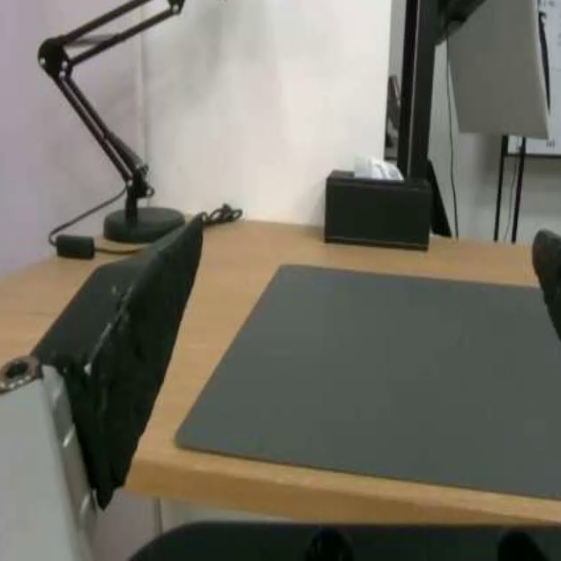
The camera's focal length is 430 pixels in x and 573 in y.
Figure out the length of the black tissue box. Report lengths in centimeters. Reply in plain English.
Approximately 20.2 cm.
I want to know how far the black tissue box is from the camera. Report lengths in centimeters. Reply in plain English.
Close to 82.7 cm.
